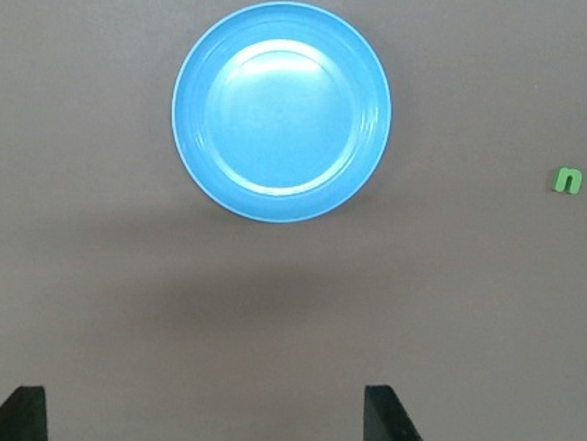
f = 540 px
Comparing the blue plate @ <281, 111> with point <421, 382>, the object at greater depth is point <421, 382>.
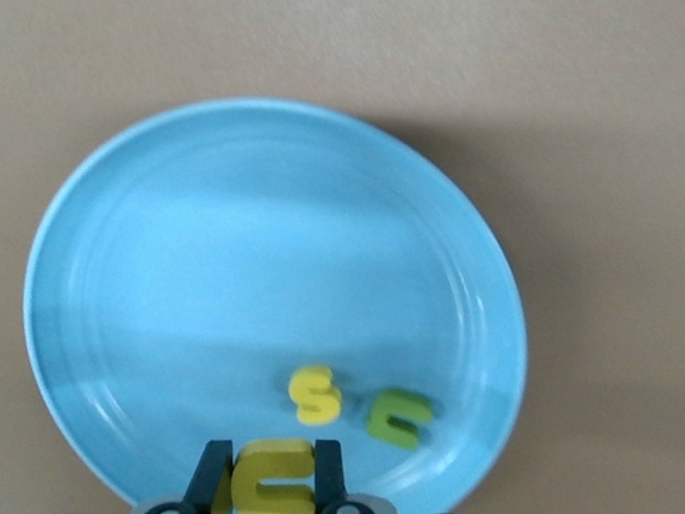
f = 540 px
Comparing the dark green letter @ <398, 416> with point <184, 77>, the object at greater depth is the dark green letter @ <398, 416>.
